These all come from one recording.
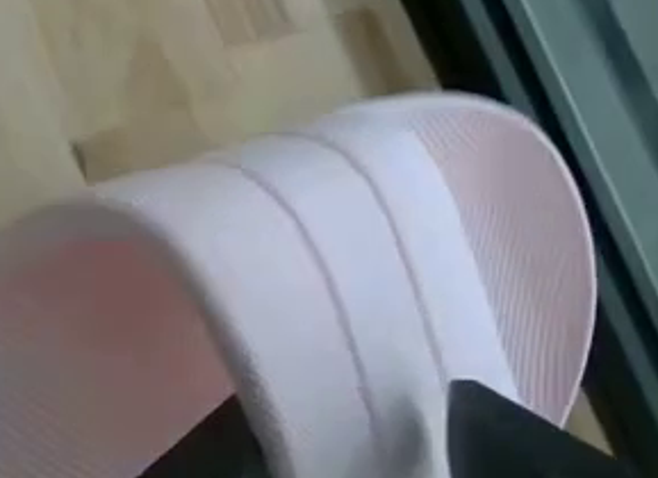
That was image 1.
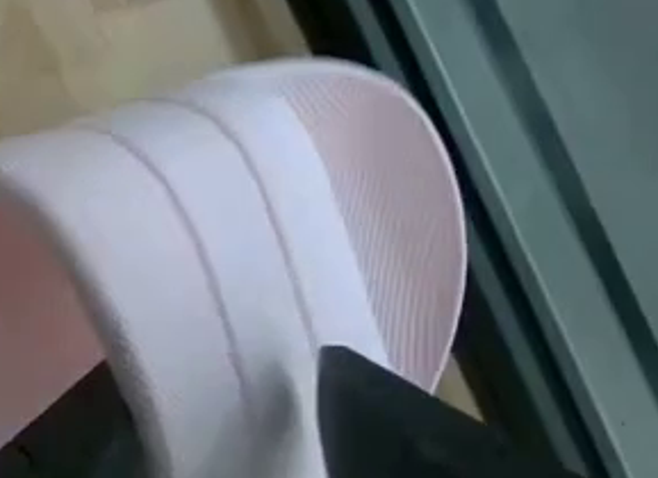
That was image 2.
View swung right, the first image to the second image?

yes

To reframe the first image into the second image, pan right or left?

right

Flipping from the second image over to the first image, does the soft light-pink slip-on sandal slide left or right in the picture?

right

